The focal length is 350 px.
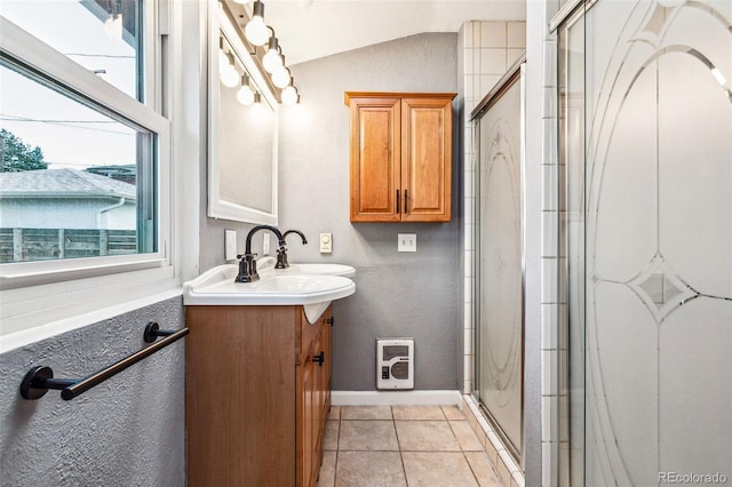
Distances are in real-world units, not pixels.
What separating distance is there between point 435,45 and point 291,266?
1.71 meters

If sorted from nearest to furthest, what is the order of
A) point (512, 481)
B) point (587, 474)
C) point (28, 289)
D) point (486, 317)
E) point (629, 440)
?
point (28, 289)
point (629, 440)
point (587, 474)
point (512, 481)
point (486, 317)

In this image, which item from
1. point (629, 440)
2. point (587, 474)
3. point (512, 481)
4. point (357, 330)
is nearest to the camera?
point (629, 440)

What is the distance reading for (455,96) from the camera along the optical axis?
2.16 m

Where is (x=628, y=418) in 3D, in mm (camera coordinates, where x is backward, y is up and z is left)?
(-798, -400, -598)

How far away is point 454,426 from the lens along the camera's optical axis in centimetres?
201

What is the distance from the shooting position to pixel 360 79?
2295 mm

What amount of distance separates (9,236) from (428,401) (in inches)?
86.7

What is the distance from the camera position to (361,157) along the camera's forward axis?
2113 millimetres

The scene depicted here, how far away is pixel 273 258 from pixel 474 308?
1.25m

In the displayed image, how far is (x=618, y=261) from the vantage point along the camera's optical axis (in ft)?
2.73

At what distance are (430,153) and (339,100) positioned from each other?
2.34ft

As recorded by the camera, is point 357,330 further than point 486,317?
Yes

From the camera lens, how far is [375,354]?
7.51 ft

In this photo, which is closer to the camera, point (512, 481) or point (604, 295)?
point (604, 295)

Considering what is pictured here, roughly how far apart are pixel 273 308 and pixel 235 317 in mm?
126

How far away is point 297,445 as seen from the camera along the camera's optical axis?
109 cm

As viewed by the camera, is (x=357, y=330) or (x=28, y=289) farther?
(x=357, y=330)

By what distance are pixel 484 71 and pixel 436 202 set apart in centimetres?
86

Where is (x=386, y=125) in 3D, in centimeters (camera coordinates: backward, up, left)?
(-211, 71, -12)

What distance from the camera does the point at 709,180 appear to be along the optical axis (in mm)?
601

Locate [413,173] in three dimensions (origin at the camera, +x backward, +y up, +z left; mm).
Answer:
(-2109, 423, -286)

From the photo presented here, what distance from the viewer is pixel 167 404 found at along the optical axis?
1006mm
